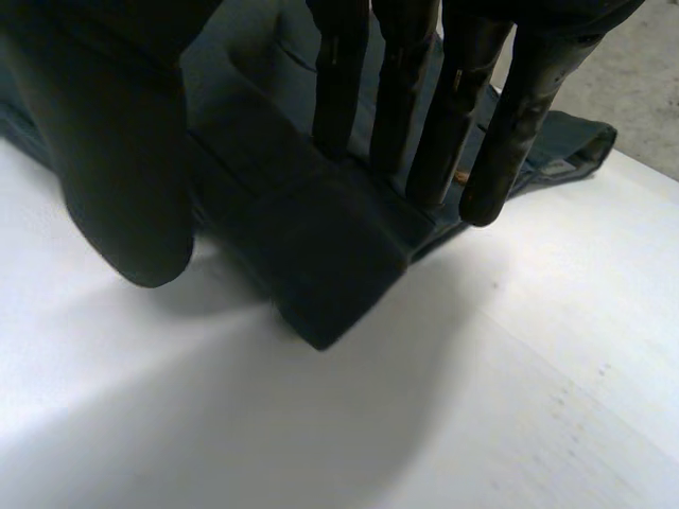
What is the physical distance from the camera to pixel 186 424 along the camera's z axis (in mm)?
95

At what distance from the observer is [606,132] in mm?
340

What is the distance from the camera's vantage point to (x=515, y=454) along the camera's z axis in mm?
113

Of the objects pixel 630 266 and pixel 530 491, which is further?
pixel 630 266

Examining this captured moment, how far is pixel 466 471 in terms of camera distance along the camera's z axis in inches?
4.13

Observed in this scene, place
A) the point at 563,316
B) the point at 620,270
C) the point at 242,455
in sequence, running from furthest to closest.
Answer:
the point at 620,270
the point at 563,316
the point at 242,455

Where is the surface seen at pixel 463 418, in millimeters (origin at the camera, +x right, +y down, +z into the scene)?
(36, 47, 117)

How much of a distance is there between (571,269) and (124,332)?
0.201 metres

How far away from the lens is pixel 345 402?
11.0cm

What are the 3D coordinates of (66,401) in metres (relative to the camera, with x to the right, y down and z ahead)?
(-0.059, 0.033, 0.091)

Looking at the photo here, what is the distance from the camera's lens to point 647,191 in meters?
0.417

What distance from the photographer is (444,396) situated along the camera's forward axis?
4.79 inches

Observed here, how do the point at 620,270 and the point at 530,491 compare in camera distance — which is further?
the point at 620,270

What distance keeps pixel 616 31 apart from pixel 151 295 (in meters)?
0.662

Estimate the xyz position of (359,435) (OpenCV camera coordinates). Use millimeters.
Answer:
(6, 46, 104)

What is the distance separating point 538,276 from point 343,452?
137mm

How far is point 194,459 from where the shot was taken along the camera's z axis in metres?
0.090

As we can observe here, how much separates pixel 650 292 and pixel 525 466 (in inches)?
6.64

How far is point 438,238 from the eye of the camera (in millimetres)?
193

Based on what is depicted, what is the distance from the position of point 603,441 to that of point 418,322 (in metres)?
0.066

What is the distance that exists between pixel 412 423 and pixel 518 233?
0.475 ft

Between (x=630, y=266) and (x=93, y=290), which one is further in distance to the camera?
(x=630, y=266)

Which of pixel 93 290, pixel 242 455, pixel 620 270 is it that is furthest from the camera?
pixel 620 270
